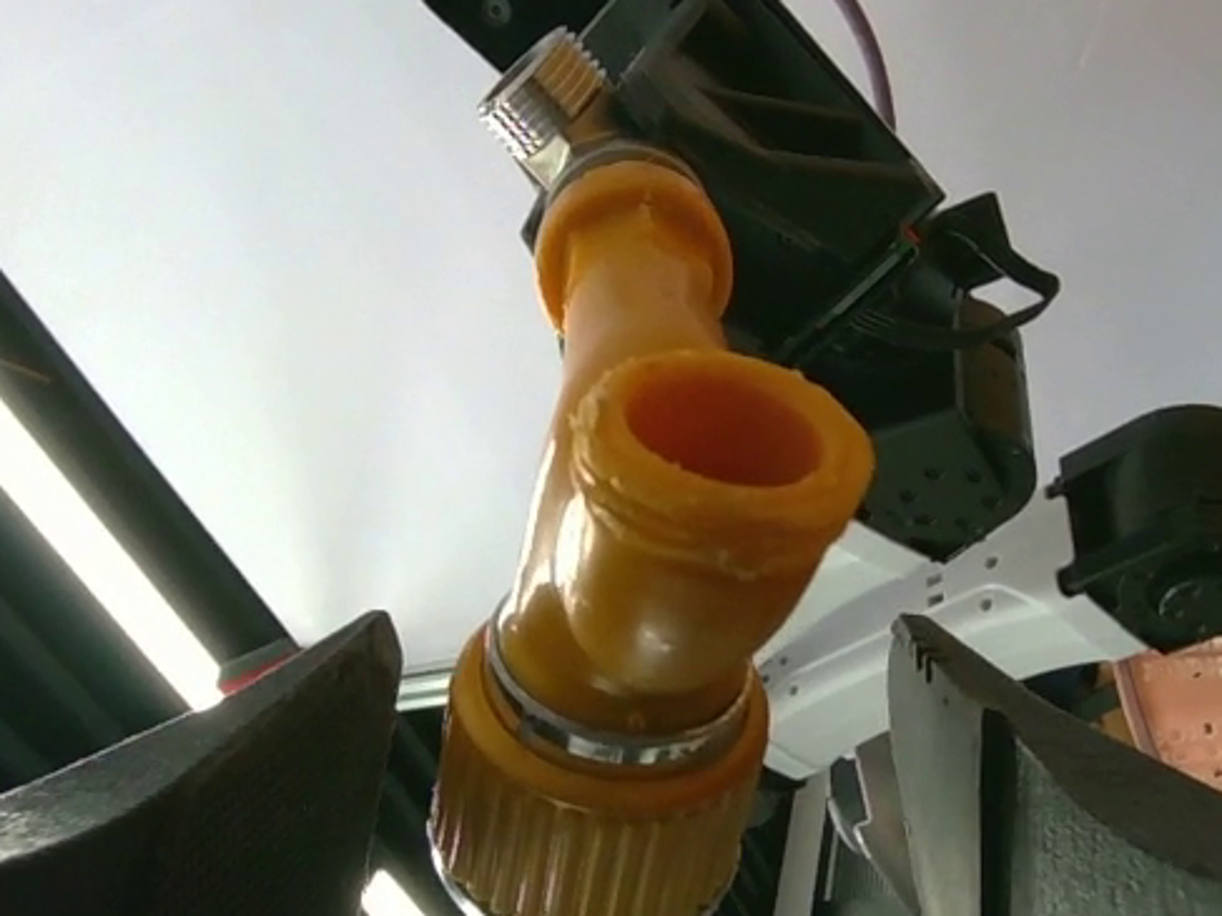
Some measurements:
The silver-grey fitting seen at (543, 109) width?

Approximately 20mm.

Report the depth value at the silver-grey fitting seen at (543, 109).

It's 173mm away.

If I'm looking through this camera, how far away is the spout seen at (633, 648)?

That's 103mm.

